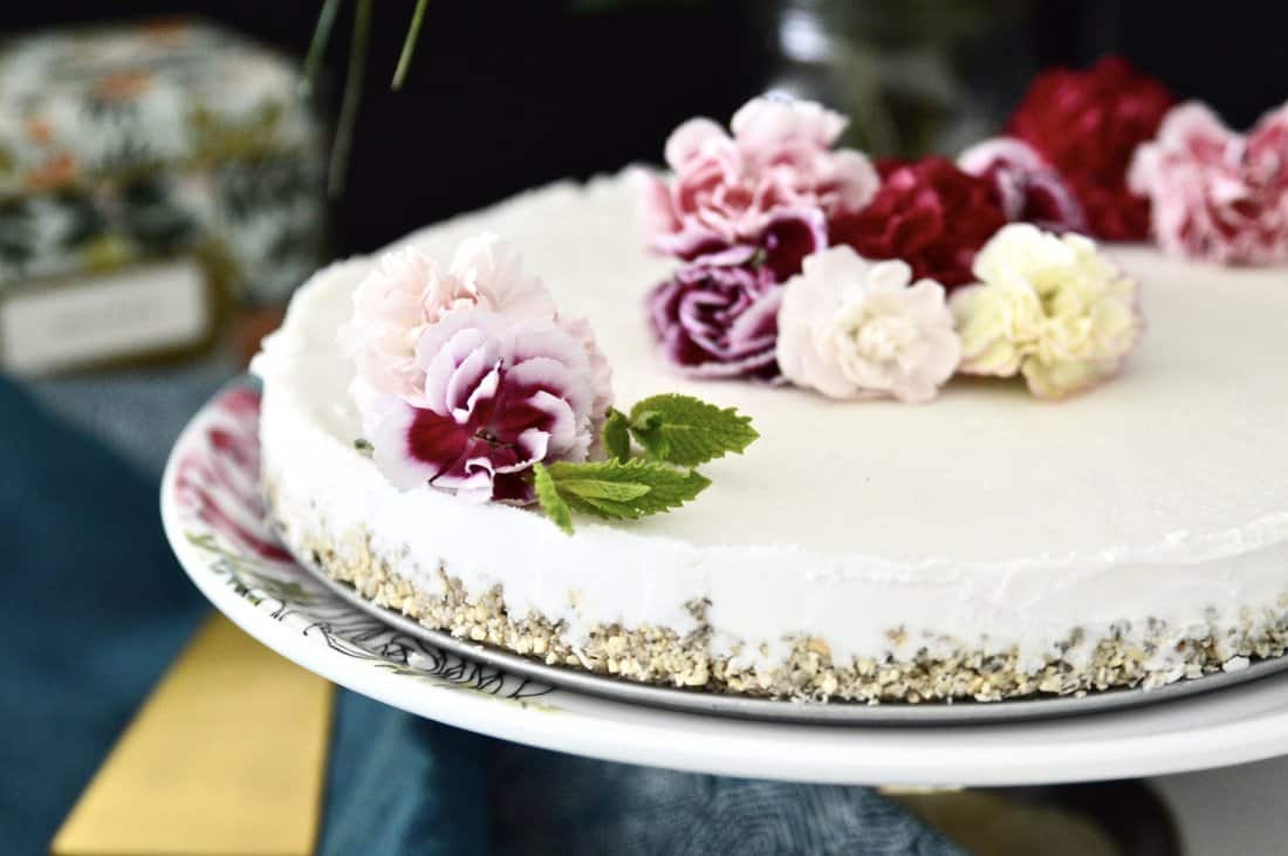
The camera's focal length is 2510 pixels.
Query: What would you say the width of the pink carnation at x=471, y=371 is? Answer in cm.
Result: ~5.6cm.
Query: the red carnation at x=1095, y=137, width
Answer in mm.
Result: ~55mm.
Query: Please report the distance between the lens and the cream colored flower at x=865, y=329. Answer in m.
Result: ~0.628m.
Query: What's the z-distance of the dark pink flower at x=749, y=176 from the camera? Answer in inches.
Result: ~26.1in.
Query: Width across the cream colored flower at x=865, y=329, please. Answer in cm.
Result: ~4.7cm.
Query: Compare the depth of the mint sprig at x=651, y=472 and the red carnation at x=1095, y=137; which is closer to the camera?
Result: The mint sprig.
